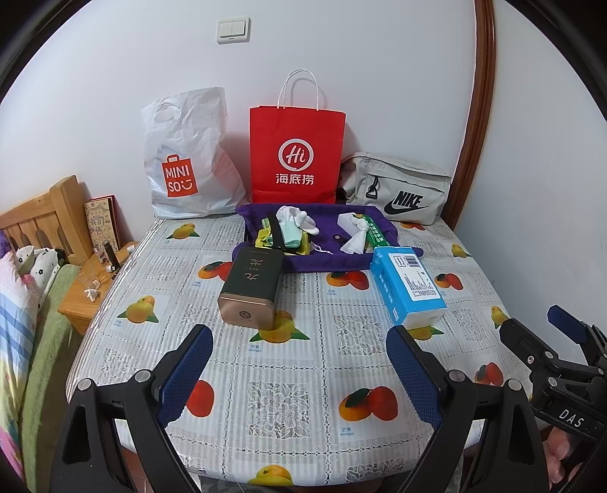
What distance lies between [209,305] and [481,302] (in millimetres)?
574

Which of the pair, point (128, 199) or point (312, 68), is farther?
point (128, 199)

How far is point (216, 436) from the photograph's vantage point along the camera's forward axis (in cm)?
21.3

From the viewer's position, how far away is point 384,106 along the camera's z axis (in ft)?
1.792

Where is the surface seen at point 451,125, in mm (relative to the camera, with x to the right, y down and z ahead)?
(522, -474, 569)

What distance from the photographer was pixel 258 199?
0.606m

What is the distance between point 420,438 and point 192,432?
0.970 feet

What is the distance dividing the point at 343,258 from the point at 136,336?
0.394 meters

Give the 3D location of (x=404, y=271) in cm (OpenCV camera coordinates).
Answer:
(18.4, 1.4, 38.0)

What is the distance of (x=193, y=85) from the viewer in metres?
0.461

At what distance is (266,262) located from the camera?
0.364m

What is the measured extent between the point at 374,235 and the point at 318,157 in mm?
233

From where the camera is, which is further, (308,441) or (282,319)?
(282,319)

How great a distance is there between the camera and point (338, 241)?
0.517 meters

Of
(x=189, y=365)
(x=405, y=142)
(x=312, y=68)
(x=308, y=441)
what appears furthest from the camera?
(x=405, y=142)

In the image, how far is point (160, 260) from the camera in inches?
17.09

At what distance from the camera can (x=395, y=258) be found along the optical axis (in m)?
0.404

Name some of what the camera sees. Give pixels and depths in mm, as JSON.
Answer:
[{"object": "purple cloth tray", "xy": [323, 261], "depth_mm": 429}, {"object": "pale green cloth", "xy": [292, 236], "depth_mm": 438}, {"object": "red paper bag", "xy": [297, 151], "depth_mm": 519}, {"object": "white plastic bag", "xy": [189, 159], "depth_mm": 430}, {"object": "knotted white cloth", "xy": [357, 237], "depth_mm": 491}]
